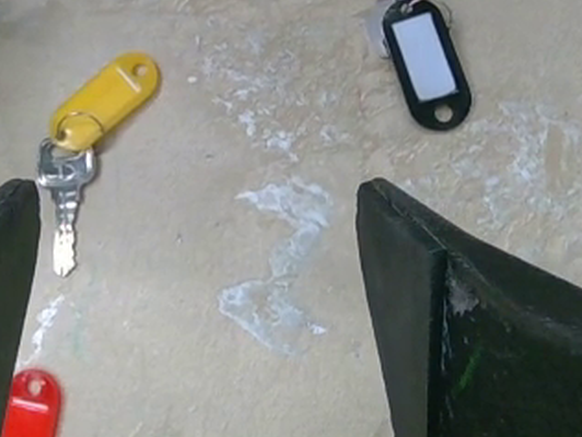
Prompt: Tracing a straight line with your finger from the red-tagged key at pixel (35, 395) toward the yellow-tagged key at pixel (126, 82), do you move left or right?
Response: right

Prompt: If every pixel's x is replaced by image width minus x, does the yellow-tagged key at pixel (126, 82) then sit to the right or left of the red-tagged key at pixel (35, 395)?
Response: left

